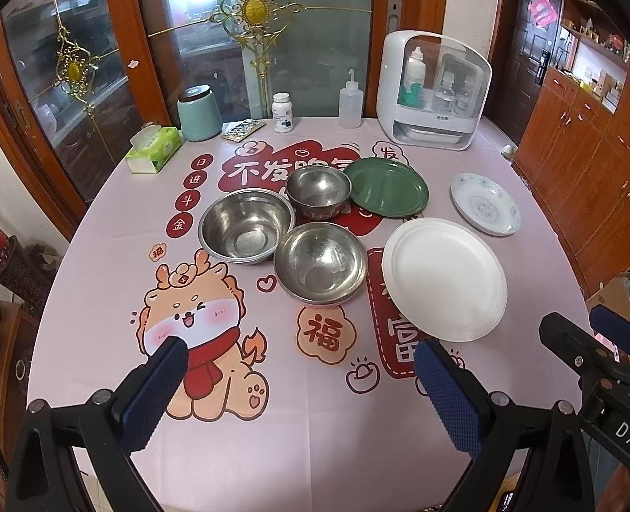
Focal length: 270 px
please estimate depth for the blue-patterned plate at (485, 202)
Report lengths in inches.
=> 20.3
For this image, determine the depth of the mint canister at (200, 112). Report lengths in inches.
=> 22.9
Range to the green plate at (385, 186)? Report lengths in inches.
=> 20.8
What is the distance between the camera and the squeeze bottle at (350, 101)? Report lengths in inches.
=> 24.2
